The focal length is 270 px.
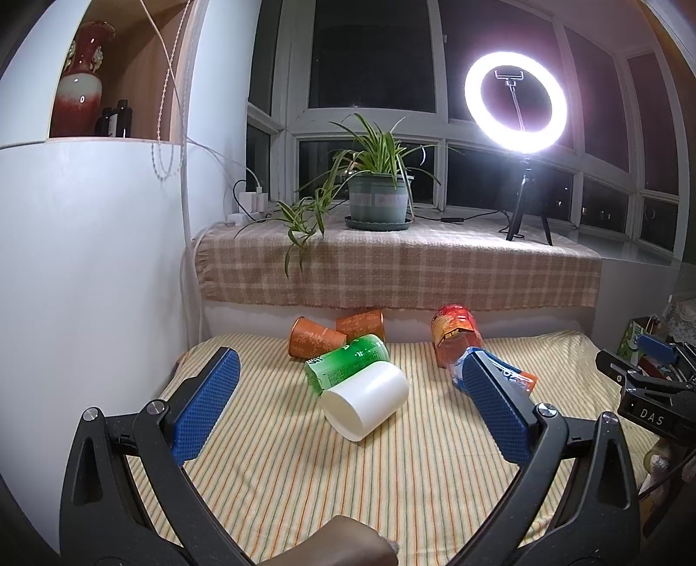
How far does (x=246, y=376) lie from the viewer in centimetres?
38.3

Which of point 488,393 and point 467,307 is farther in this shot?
point 467,307

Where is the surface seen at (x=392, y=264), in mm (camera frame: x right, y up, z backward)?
(75, 21, -462)

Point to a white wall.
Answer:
(87, 283)

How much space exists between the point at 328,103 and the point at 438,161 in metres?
0.56

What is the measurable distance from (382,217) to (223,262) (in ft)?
1.07

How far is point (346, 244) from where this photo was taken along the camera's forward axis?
17.96 inches

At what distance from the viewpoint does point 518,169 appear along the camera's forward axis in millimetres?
1082

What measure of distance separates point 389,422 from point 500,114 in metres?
0.65

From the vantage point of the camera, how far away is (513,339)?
0.47 meters

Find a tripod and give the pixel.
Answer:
(516,96)

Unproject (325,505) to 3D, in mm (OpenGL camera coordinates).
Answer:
(-23, -227, -193)

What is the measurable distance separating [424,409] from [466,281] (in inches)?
9.77

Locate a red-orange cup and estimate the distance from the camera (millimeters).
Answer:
[455, 335], 384 millimeters

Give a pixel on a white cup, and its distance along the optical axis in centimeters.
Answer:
(366, 406), 26.5 centimeters

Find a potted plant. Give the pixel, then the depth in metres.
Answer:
(379, 200), 0.522 metres

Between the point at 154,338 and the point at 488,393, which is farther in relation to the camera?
the point at 154,338

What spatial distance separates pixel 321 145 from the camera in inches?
43.67

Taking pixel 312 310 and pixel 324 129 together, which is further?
pixel 324 129

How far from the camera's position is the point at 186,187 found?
0.44 meters

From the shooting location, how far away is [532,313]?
0.48 m

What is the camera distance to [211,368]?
86mm

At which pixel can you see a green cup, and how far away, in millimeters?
(346, 366), 347 millimeters
